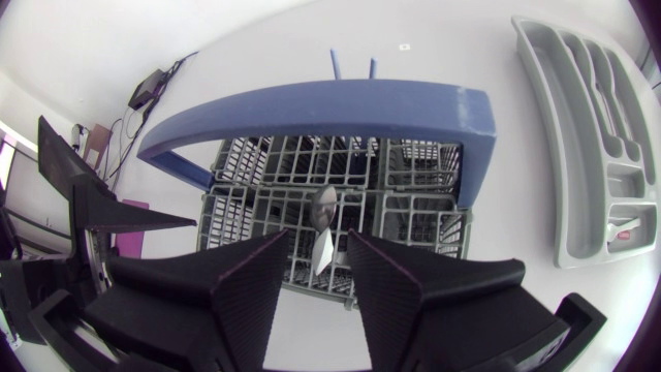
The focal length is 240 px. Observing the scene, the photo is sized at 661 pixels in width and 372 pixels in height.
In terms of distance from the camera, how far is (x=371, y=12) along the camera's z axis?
399mm

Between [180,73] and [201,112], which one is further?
[180,73]

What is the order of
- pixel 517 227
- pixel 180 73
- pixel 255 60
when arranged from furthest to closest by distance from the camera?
pixel 180 73
pixel 255 60
pixel 517 227

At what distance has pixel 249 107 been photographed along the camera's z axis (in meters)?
0.075

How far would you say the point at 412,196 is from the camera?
134 mm

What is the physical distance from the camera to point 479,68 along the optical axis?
26.7cm

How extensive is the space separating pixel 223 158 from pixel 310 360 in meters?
0.258

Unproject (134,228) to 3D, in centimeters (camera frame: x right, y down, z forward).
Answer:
(-11.8, 3.5, 11.2)

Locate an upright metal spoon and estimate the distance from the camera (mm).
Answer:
(323, 207), 132 mm

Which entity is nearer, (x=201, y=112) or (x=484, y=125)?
(x=484, y=125)

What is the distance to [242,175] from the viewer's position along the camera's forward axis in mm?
212

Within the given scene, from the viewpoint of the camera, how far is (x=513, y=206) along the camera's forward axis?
0.647 ft

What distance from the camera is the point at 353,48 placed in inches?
14.76

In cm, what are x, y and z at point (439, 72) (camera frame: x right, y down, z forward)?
(17.4, -14.9, 29.2)

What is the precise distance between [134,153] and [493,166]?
3.128 feet

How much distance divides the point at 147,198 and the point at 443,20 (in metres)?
0.780

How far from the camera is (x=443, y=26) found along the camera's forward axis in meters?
0.318
